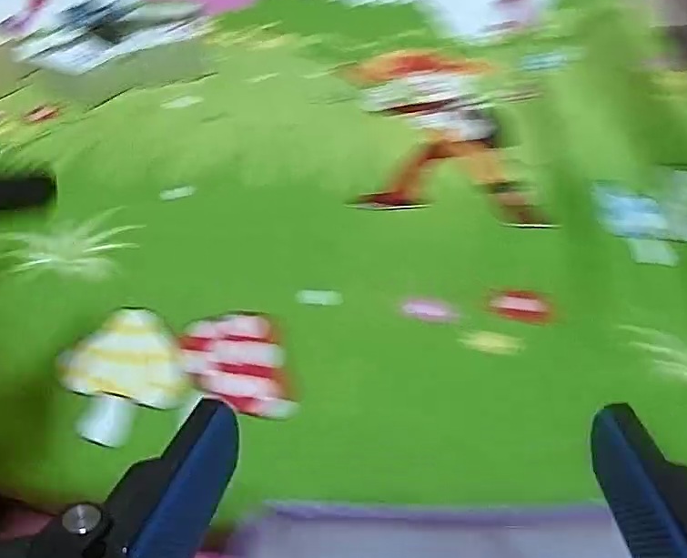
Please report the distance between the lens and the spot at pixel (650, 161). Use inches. 13.4 inches
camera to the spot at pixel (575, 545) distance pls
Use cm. 22.8 centimeters
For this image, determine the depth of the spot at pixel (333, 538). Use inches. 8.3 inches
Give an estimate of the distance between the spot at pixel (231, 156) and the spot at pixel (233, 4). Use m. 0.301 meters
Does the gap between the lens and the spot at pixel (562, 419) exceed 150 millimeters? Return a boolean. true
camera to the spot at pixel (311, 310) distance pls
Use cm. 28.3 centimeters
